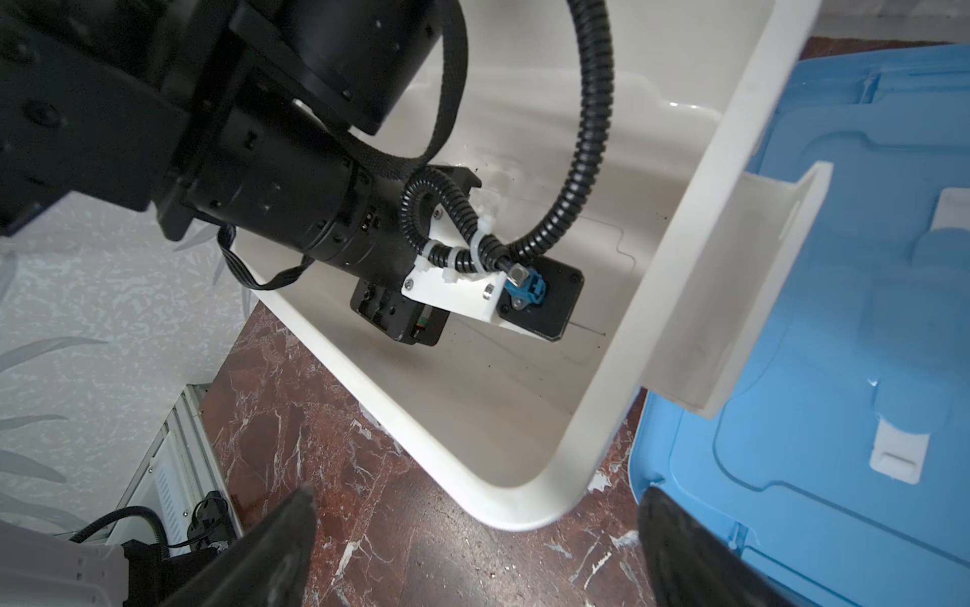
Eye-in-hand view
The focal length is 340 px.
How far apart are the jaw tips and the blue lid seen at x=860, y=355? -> 26.3 centimetres
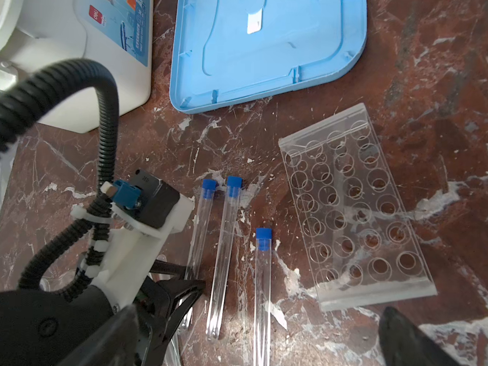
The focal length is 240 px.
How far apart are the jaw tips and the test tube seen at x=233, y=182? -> 17.8 centimetres
